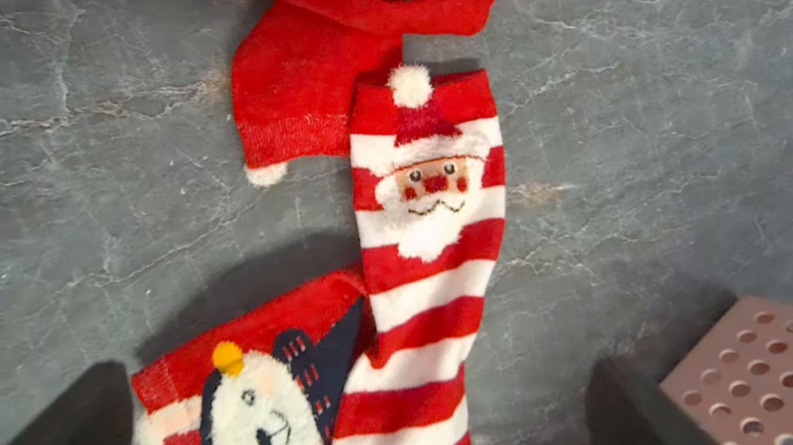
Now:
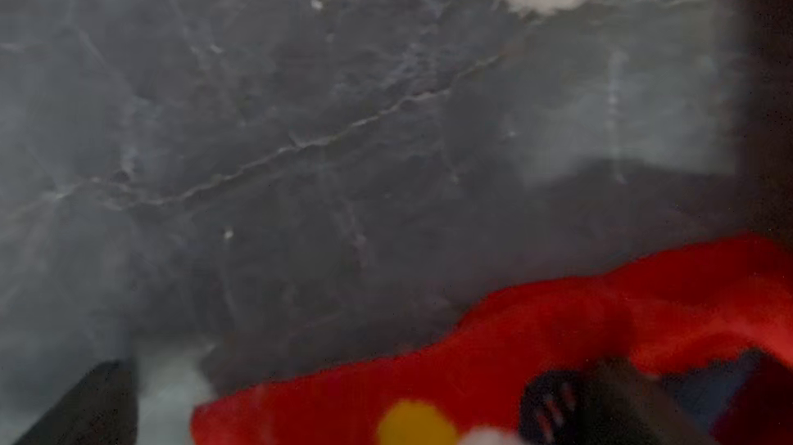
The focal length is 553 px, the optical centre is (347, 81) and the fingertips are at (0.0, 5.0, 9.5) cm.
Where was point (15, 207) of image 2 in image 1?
[54, 291]
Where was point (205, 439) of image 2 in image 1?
[138, 385]
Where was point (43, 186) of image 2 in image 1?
[67, 280]
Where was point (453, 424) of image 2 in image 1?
[241, 348]
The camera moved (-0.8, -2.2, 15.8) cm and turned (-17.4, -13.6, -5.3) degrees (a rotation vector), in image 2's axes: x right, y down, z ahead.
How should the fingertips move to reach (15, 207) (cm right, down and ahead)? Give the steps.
Match in image 1: (54, 291)
Lens distortion: small
Without the rotation = (54, 291) rotated by (17.4, 13.6, 5.3) degrees = (209, 85)
Disparity in x = 209 - 15 = 194 px
Pixels from centre = 209 - 347 = -138 px
Depth = (focal length * move right - pixels from centre * move ahead) / disparity = (553 * (-0.8) - (-138) * 15.8) / 194 = (-442.4 - (-2180.4)) / 194 = 1738 / 194 = 9.0 cm
Right of the camera = (x - centre x) * depth / focal length = (15 - 347) * 9.0 / 553 = -5.4 cm
Down from the camera = (y - centre y) * depth / focal length = (207 - 81) * 9.0 / 553 = 2.1 cm
From the fingertips = (right, down, depth) - fingertips = (-5.4, 2.1, 9.0) - (0.0, 5.0, 9.5) = (-5.4, -2.9, -0.5) cm
Would closing now pinch that exact spot? no
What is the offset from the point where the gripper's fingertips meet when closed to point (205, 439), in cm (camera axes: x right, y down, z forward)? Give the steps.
Match in image 1: (138, 385)
Lens distortion: small
Without the rotation = (138, 385) rotated by (17.4, 13.6, 5.3) degrees = (276, 170)
Disparity in y = 170 - 439 = -269 px
Pixels from centre = 170 - 81 = 89 px
Depth = (focal length * move down - pixels from centre * move ahead) / disparity = (553 * (-2.2) - 89 * 15.8) / (-269) = (-1216.6 - 1406.2) / (-269) = -2622.8 / (-269) = 9.8 cm
Right of the camera ≈ -2.5 cm
Down from the camera ≈ 5.9 cm
From the fingertips = (right, down, depth) - fingertips = (-2.5, 5.9, 9.8) - (0.0, 5.0, 9.5) = (-2.5, 0.9, 0.3) cm
Would closing now pinch that exact spot? maybe
